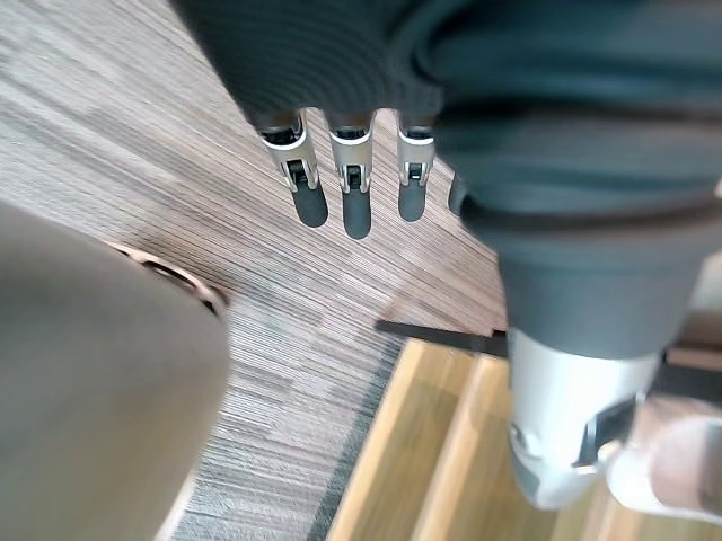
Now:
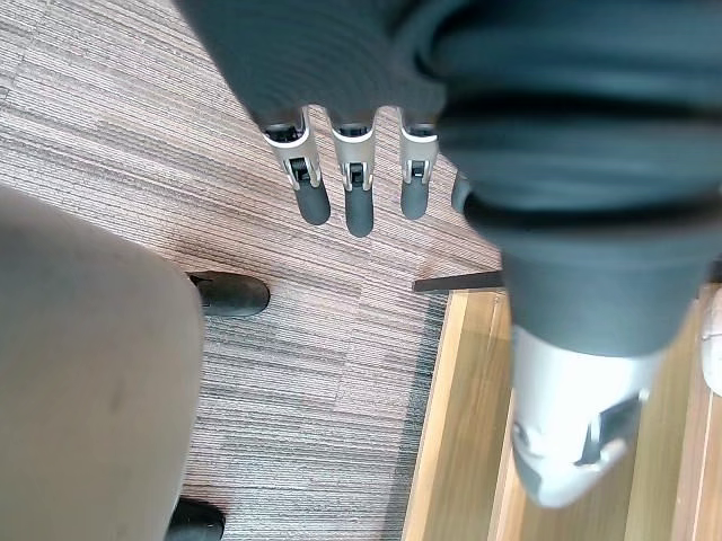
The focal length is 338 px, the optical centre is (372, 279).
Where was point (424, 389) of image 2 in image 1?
[364, 429]
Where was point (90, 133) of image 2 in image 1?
[82, 117]
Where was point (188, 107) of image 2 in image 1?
[187, 112]
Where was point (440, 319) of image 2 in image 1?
[394, 361]
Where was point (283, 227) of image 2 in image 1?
[256, 244]
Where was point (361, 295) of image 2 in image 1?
[321, 325]
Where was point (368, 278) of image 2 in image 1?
[331, 309]
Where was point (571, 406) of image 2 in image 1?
on the gripper
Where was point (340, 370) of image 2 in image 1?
[282, 397]
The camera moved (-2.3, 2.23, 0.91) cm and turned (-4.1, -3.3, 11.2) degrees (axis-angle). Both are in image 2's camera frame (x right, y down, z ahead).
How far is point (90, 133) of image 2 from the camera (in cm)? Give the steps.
Match in image 1: (82, 117)
Lens distortion: small
Without the rotation = (82, 117) rotated by (4.1, 3.3, -11.2) degrees = (79, 153)
Disparity in y = 153 - 133 = 20 px
Pixels from centre = 153 - 279 = -126 px
Depth = (focal length × move down - pixels from centre × move ahead) / disparity = (338 × 2.23 - (-126) × 0.91) / 20 = (753.74 - (-114.66)) / 20 = 868.4 / 20 = 43.4 cm
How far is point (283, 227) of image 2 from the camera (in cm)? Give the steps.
Match in image 1: (256, 244)
Lens distortion: small
Without the rotation = (256, 244) rotated by (4.1, 3.3, -11.2) degrees = (270, 242)
Disparity in y = 242 - 227 = 15 px
Pixels from centre = 242 - 279 = -37 px
Depth = (focal length × move down - pixels from centre × move ahead) / disparity = (338 × 2.23 - (-37) × 0.91) / 15 = (753.74 - (-33.67)) / 15 = 787.41 / 15 = 52.5 cm
